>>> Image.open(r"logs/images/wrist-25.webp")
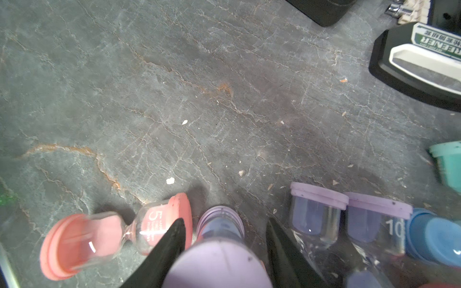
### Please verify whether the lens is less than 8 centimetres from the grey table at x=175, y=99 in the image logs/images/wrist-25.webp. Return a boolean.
False

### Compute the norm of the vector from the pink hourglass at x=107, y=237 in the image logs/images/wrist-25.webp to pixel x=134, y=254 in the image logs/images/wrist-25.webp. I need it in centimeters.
3.3 centimetres

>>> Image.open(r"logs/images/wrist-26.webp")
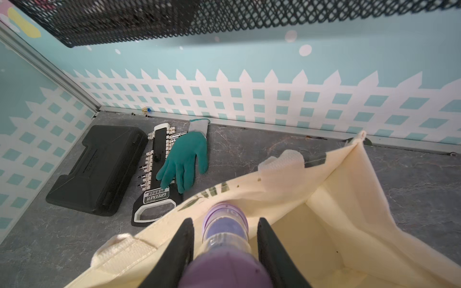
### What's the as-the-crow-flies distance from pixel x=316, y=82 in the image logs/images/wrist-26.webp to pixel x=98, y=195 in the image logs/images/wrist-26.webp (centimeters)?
55.8 centimetres

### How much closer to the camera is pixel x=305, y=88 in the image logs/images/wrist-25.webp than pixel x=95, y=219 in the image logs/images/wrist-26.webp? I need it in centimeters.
24.9 centimetres

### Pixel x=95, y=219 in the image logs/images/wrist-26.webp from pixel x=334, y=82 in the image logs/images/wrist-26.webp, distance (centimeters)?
66.5 centimetres

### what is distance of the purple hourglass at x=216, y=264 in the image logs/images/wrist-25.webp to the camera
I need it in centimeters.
5.8 centimetres

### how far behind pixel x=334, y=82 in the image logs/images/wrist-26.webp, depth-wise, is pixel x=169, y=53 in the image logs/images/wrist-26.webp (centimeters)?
6.2 centimetres

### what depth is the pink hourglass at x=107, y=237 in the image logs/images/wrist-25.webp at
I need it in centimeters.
13.0 centimetres

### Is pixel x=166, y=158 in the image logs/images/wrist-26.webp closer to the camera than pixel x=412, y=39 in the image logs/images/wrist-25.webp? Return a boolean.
False

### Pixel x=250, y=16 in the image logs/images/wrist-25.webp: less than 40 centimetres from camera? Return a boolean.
True

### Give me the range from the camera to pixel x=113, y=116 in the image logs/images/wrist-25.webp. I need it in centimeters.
18.0 centimetres

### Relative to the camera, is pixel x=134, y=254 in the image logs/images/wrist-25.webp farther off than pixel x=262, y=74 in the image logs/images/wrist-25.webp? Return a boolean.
False

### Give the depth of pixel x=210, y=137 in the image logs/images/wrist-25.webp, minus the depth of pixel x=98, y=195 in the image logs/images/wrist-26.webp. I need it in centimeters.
-21.9 centimetres

